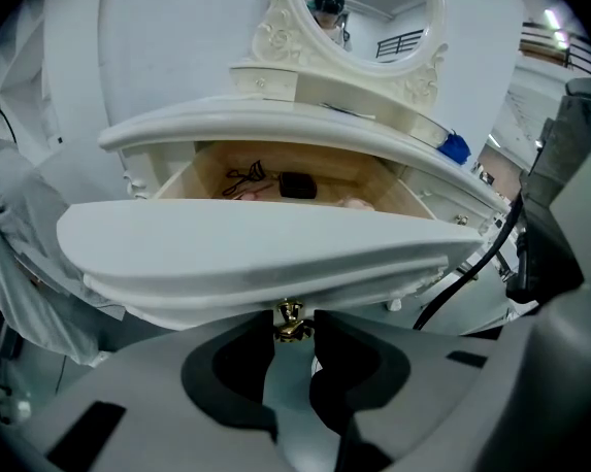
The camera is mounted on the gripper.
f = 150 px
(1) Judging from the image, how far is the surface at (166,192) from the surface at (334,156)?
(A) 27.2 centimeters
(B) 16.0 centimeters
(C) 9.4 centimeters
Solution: A
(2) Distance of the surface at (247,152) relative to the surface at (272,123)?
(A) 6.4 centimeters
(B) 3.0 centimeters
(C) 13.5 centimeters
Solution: C
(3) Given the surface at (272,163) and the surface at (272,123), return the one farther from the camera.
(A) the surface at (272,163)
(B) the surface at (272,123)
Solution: A
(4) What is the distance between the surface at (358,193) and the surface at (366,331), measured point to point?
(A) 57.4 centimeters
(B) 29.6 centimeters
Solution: B
